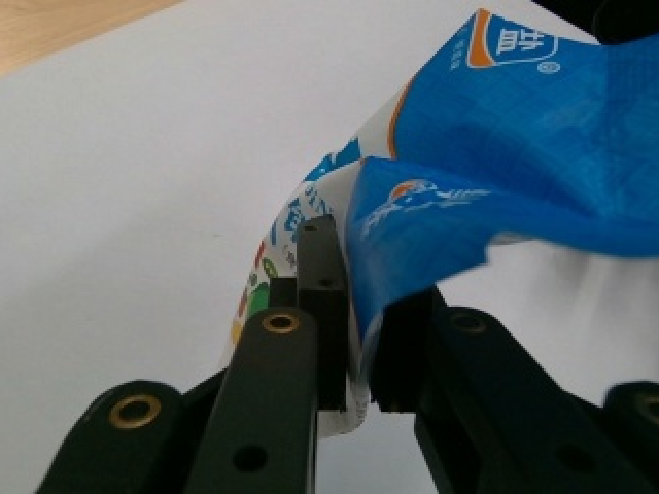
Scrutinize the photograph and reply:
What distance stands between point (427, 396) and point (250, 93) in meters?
0.27

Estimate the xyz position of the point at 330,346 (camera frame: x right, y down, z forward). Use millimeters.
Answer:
(0, 19, 83)

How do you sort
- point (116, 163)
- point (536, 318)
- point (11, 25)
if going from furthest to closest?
point (11, 25) → point (536, 318) → point (116, 163)

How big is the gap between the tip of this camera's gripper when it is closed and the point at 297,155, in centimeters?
18.5

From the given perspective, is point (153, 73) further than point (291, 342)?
Yes

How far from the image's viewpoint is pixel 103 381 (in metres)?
0.18

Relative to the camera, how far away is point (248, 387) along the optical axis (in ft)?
0.20

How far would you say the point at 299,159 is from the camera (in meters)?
0.28

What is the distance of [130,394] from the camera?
6.0cm

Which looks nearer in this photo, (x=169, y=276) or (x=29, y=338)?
(x=29, y=338)

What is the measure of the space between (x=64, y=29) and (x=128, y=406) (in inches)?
14.01

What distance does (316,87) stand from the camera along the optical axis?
33.0cm

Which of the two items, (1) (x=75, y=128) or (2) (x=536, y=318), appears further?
(2) (x=536, y=318)

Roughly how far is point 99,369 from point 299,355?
150 mm

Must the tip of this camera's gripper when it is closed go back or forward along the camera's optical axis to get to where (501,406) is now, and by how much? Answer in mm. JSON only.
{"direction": "back", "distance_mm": 54}

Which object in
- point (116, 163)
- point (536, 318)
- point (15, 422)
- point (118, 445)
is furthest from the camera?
point (536, 318)

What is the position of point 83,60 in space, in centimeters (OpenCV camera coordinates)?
(-15.7, -11.9, 27.4)

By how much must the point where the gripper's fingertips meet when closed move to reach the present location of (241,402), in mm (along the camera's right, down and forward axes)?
(-14, 18, -55)

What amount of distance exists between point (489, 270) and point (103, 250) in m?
0.22

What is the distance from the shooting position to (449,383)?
68mm

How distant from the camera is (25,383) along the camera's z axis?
168 millimetres

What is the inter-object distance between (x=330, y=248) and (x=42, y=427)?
0.477 ft

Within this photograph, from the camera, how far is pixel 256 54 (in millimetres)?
330

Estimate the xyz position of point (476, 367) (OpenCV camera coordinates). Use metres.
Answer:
(0.021, 0.017, 0.065)

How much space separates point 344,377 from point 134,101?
24.9cm

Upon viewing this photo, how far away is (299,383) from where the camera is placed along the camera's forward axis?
0.06 m

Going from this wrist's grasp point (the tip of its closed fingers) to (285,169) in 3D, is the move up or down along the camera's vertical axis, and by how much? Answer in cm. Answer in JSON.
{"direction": "up", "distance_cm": 5.0}
